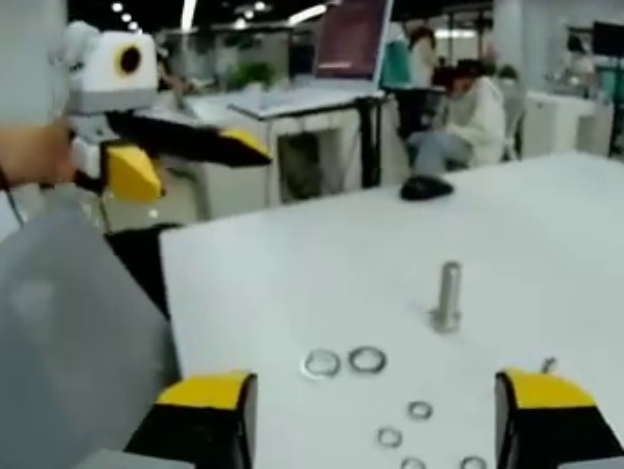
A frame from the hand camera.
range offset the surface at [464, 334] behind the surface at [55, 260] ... 2.8 in
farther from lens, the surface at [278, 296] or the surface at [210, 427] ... The surface at [278, 296]
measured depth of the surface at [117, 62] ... 10.4 in
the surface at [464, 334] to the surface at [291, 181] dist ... 90.3 in
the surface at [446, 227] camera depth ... 21.7 in
